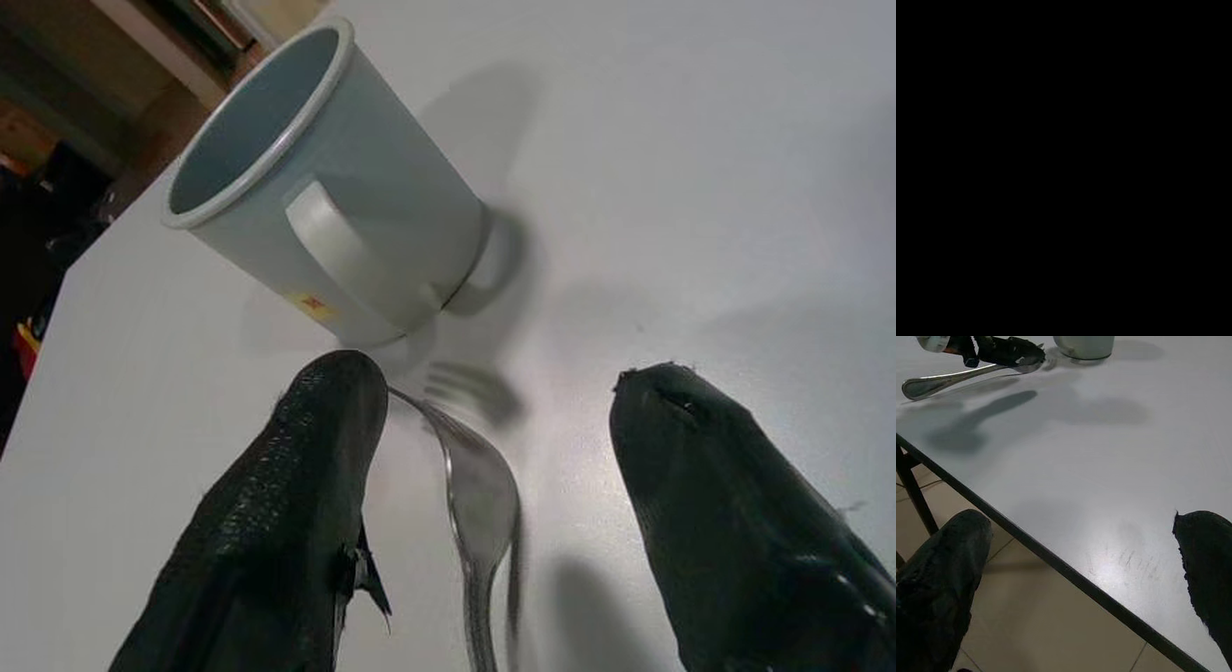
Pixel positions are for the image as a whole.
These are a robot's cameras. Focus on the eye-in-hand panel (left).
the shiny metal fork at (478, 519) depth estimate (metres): 0.15
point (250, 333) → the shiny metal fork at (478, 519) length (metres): 0.19
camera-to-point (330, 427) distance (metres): 0.07
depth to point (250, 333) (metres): 0.29
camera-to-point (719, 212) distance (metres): 0.17
